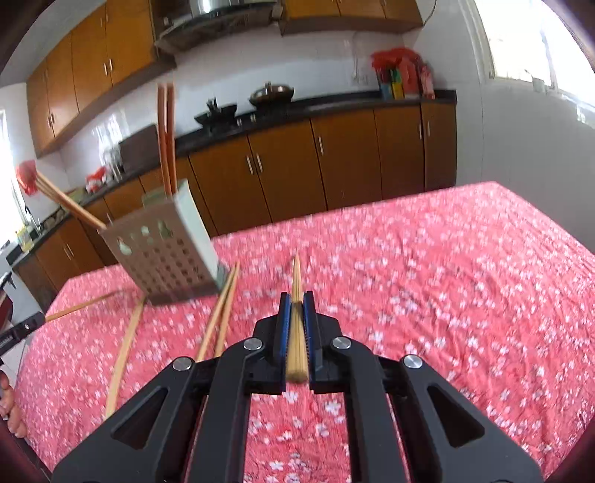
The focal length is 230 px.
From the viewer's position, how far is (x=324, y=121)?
121.2 centimetres

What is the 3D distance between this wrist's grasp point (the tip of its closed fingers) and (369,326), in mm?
112

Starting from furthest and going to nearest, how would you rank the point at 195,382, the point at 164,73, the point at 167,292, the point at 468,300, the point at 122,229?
the point at 164,73 → the point at 167,292 → the point at 122,229 → the point at 468,300 → the point at 195,382

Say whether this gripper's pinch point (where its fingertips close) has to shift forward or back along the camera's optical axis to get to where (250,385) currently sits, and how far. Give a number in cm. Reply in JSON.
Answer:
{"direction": "back", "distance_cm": 6.4}

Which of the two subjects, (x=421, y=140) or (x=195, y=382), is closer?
(x=195, y=382)

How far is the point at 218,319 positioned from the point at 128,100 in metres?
2.153

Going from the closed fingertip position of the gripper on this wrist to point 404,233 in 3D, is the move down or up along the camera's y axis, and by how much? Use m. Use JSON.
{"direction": "up", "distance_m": 0.048}

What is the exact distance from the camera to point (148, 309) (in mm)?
282

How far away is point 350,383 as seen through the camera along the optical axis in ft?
0.193

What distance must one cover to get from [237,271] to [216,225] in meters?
1.234

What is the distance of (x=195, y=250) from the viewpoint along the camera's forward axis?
0.816 feet

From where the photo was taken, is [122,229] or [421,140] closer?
[122,229]

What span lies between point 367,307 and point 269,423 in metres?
0.149

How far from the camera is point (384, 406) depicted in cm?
4.8

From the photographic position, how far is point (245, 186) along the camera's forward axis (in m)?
1.352

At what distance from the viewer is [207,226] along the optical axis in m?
1.450

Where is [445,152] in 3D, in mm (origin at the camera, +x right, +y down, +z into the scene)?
(1123, -678, 1382)

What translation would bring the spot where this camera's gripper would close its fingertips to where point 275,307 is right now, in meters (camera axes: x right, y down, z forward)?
(-0.025, 0.037, 0.122)

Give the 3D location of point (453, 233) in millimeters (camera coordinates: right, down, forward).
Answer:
(235, -13, 289)

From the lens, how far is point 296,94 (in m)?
1.560

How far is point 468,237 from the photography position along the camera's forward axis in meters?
0.271

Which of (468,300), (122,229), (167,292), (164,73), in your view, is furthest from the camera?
(164,73)

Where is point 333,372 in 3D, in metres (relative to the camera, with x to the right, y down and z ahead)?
(0.012, 0.044, 0.068)

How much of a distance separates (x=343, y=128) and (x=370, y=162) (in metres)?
0.296

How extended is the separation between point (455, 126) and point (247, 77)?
1.653 meters

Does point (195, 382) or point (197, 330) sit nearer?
point (195, 382)

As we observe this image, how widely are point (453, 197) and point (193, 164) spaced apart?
1.311 metres
